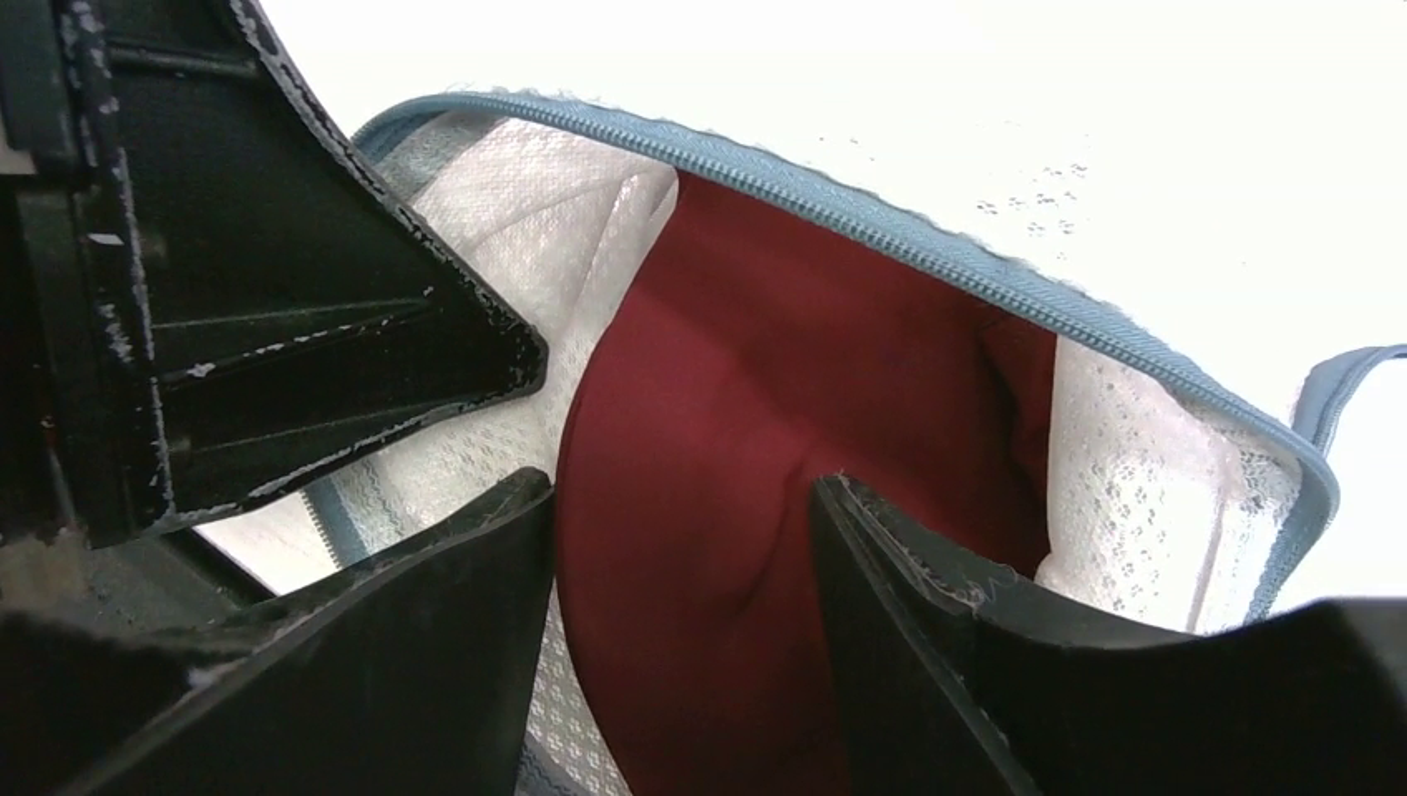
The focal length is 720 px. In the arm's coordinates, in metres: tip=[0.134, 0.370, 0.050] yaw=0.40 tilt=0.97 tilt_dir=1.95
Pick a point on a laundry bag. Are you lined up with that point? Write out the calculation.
Laundry bag: at (798, 269)
Going straight down, the gripper lands at: (683, 485)
Gap right in the picture ≈ 0.024 m
Gap up in the picture ≈ 0.045 m
Picture right, in the arm's axes = (cos(yaw), sin(yaw)) = (cos(0.40), sin(0.40)) = (0.921, 0.389)
Picture up, in the arm's axes = (-sin(yaw), cos(yaw)) = (-0.389, 0.921)
Move = gap right × picture right + gap up × picture up = 0.024 × (0.921, 0.389) + 0.045 × (-0.389, 0.921) = (0.005, 0.051) m
Target = tip + move = (0.134, 0.370) + (0.005, 0.051) = (0.139, 0.421) m
Length of the move = √(0.005² + 0.051²) = 0.051 m
Lined up (within 0.02 m)? 0.051 ≥ 0.02, so no
